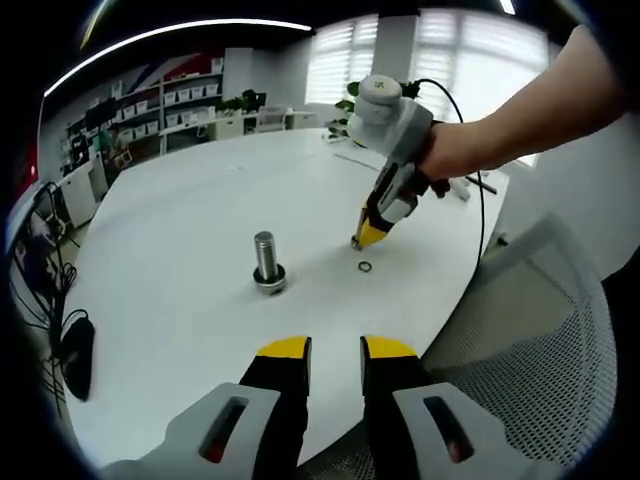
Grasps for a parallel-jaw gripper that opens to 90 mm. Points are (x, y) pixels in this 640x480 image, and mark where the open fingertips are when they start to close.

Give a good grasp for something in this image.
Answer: [[251, 264], [281, 258]]

